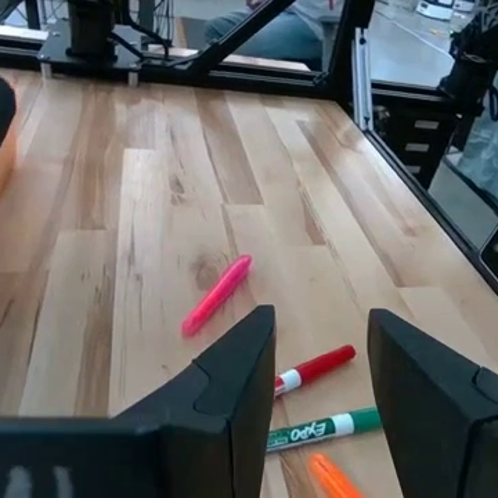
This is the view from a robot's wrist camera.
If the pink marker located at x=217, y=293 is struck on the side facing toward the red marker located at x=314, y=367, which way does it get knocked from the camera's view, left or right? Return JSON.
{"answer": "left"}
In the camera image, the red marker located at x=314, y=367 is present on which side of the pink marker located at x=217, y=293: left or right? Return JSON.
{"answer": "right"}
